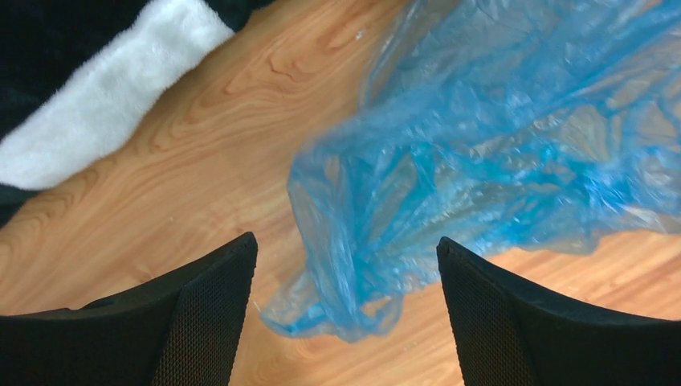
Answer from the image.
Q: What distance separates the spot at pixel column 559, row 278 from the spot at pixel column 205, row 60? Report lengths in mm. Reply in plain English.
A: The real-world distance between the spot at pixel column 559, row 278 and the spot at pixel column 205, row 60 is approximately 331 millimetres.
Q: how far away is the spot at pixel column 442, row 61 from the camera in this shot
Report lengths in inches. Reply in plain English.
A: In this image, the depth of the spot at pixel column 442, row 61 is roughly 9.9 inches.
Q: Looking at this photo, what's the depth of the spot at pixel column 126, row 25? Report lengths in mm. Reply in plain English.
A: The spot at pixel column 126, row 25 is at a depth of 157 millimetres.
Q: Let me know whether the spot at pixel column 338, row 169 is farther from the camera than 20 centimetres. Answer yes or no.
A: Yes
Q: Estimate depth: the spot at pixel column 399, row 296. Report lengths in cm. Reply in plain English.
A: Seen from the camera, the spot at pixel column 399, row 296 lies at a depth of 28.8 centimetres.
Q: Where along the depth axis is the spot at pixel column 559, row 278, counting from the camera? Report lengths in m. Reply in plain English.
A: The distance from the camera to the spot at pixel column 559, row 278 is 0.283 metres.
